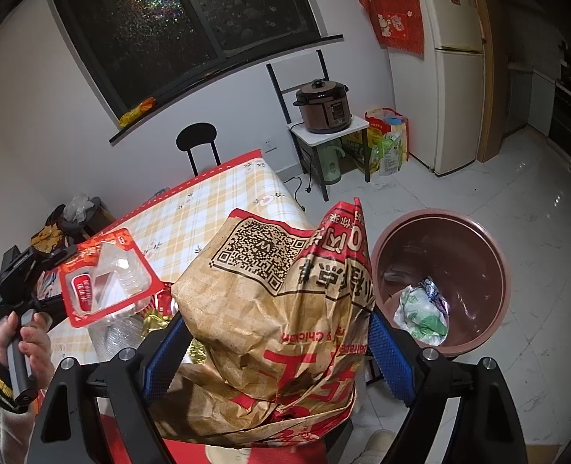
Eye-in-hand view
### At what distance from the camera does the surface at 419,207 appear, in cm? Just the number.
123.2

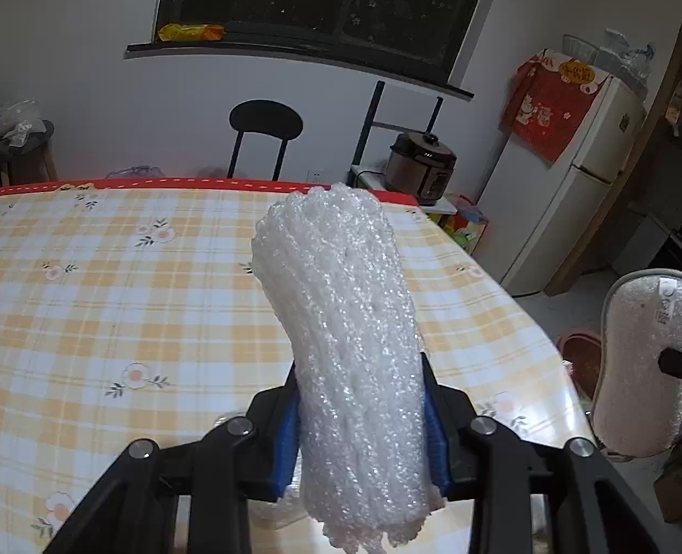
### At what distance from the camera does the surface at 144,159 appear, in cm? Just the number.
114.4

